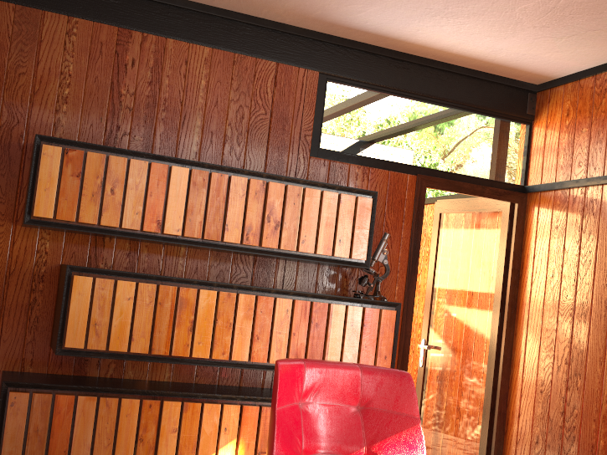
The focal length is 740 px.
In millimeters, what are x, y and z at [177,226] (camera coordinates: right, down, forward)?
(-571, -6, 3330)

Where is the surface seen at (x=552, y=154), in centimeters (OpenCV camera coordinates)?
(141, -42, 431)

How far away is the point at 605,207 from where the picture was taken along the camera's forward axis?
3880 mm

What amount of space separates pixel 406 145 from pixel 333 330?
120 cm

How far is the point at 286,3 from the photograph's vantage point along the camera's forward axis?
3612mm

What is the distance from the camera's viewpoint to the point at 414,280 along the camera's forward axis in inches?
163

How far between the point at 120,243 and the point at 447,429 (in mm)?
2419

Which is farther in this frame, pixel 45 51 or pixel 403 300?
pixel 403 300

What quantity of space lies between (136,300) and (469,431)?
2333 mm

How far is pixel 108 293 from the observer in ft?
10.5

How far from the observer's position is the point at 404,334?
4.11 m

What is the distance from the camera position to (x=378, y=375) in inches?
111

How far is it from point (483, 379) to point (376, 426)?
1.91 meters

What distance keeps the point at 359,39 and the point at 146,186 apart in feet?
4.84

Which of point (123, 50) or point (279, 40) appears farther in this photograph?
point (279, 40)

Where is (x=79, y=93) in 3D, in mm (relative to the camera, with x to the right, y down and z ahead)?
(-1062, -639, 3494)

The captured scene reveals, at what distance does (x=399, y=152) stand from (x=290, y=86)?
731 millimetres

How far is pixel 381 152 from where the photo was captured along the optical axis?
4129 millimetres

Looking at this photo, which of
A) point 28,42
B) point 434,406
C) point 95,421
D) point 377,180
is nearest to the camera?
point 95,421

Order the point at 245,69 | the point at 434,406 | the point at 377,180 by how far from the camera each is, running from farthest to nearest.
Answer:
the point at 434,406 > the point at 377,180 > the point at 245,69

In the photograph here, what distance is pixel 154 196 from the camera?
3.30m

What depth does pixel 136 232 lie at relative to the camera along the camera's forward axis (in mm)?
3289

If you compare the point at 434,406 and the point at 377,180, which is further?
the point at 434,406
